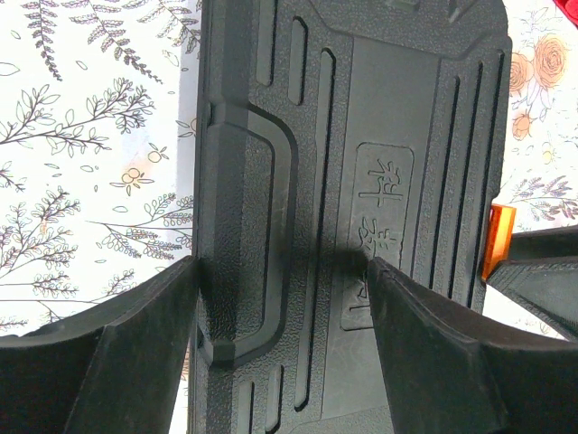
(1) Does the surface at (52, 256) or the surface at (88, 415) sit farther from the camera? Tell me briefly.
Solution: The surface at (52, 256) is more distant.
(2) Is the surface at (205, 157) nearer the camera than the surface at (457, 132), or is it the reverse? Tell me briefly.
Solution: The surface at (205, 157) is closest.
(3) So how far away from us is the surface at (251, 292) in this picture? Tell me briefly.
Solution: Depth: 5.1 inches.
